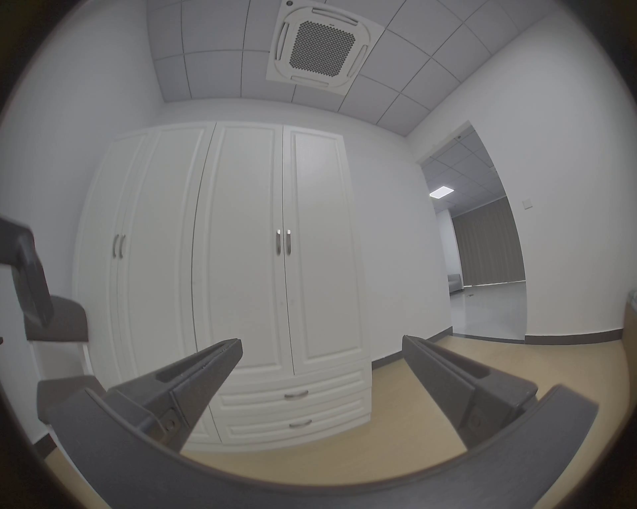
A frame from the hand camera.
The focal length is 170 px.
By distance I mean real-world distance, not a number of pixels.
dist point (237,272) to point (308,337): 41.8 centimetres
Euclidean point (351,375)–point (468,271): 733.1 centimetres
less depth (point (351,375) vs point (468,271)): Point (351,375)
